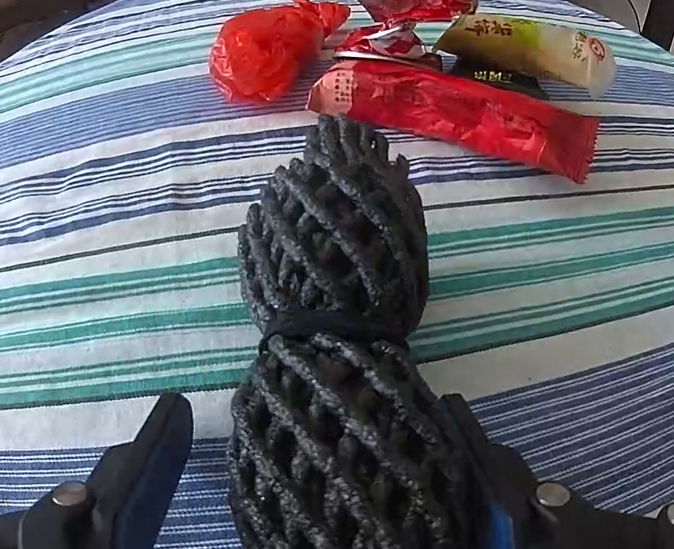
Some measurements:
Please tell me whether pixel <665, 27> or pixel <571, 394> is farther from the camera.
Pixel <665, 27>
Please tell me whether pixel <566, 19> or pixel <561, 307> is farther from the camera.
Pixel <566, 19>
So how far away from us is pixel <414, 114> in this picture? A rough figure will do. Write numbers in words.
One hundred eighty-four millimetres
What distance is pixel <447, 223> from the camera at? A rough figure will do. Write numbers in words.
One hundred sixty-five millimetres
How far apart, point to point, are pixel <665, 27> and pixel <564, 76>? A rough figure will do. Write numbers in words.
Six hundred forty-three millimetres
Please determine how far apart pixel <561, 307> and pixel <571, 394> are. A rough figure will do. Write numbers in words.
Thirty-one millimetres
